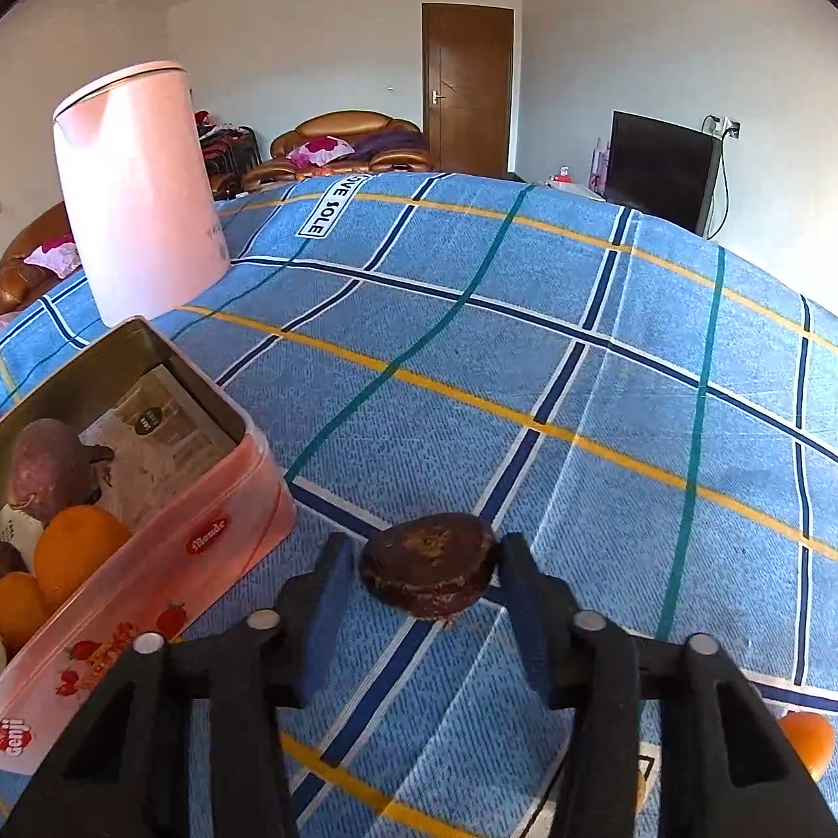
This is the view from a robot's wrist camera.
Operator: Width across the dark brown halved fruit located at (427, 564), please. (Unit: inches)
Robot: Somewhere near 1.6 inches.
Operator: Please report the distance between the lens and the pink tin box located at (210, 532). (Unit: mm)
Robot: The pink tin box located at (210, 532) sits about 107 millimeters away.
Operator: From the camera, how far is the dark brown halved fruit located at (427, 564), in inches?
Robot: Looks like 4.3 inches.
